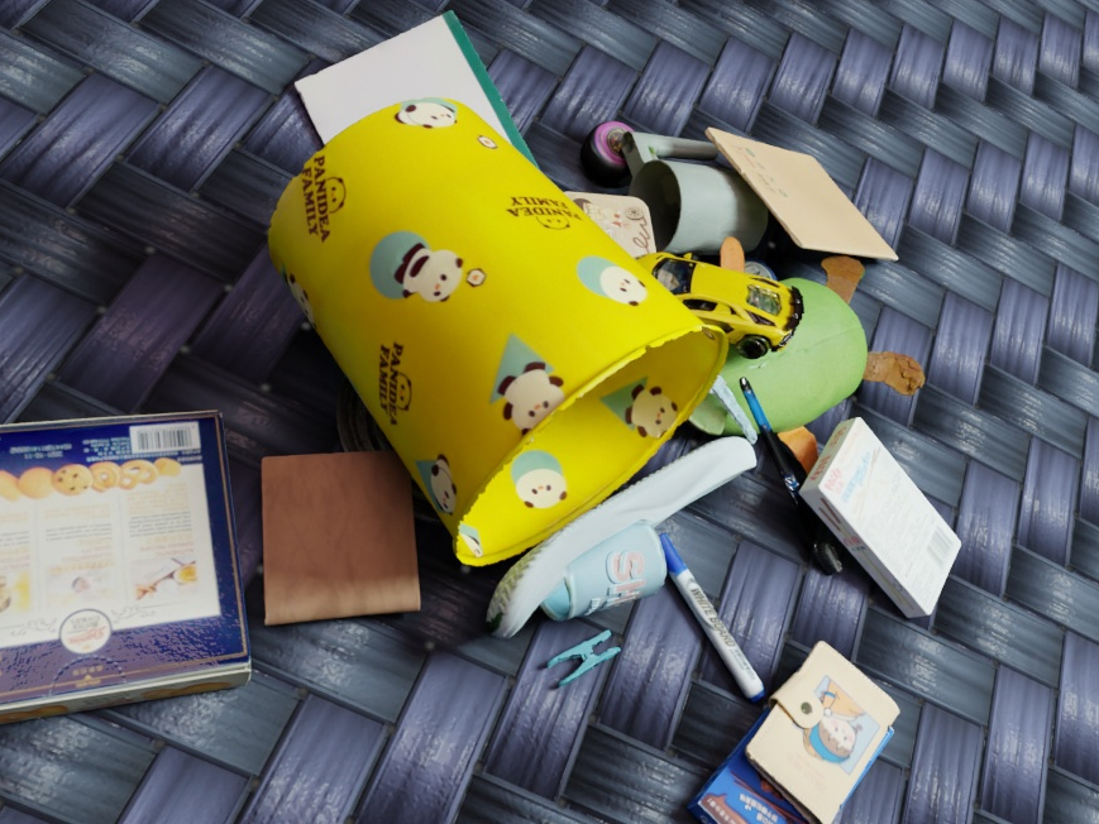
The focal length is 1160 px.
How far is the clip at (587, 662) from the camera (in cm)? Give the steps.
Endpoints: (548, 669), (610, 631)
Actual span ≈ 5.3 cm
Span in pixels = √((610 - 548)² + (669 - 631)²) = 73 px
Depth = focal length · actual span / span in pixels = 1160 · 5.3 / 73 = 84.2 cm
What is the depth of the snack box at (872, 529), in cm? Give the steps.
Endpoints: (824, 446), (941, 591)
Actual span ≈ 15.5 cm
Span in pixels = √((941 - 824)² + (591 - 446)²) = 186 px
Depth = focal length · actual span / span in pixels = 1160 · 15.5 / 186 = 96.7 cm
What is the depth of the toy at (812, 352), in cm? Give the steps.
Endpoints: (693, 426), (854, 311)
Actual span ≈ 17.2 cm
Span in pixels = √((854 - 693)² + (426 - 311)²) = 198 px
Depth = focal length · actual span / span in pixels = 1160 · 17.2 / 198 = 100.8 cm
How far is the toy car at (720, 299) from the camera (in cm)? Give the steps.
Endpoints: (640, 263), (804, 308)
Actual span ≈ 13.5 cm
Span in pixels = √((804 - 640)² + (308 - 263)²) = 170 px
Depth = focal length · actual span / span in pixels = 1160 · 13.5 / 170 = 92.1 cm
